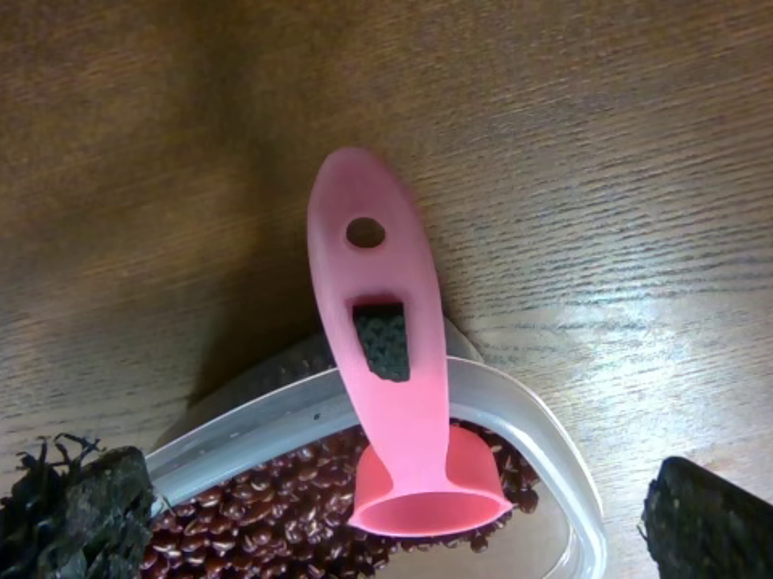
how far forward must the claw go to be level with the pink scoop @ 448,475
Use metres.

About 0.031 m.

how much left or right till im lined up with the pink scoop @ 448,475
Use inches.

About 0.4 in to the right.

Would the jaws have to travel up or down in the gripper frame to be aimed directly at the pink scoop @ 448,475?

It's down in the gripper's frame.

